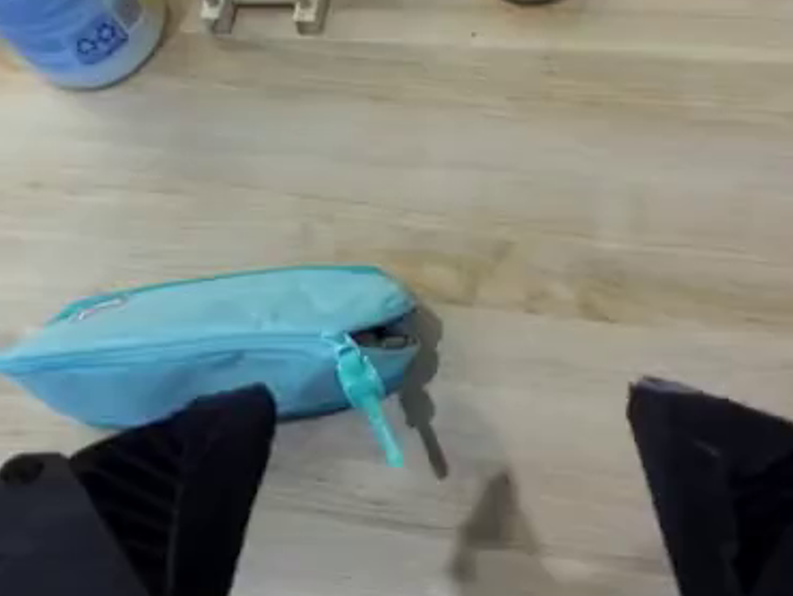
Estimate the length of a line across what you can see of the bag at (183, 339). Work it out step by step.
Physical span ≈ 20.2 cm
Opposite edges: (48, 322), (405, 369)
Span in pixels = √((405 − 48)² + (369 − 322)²) = 360 px
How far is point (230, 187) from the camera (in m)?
0.522
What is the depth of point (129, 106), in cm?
55.3
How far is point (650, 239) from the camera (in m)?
0.468
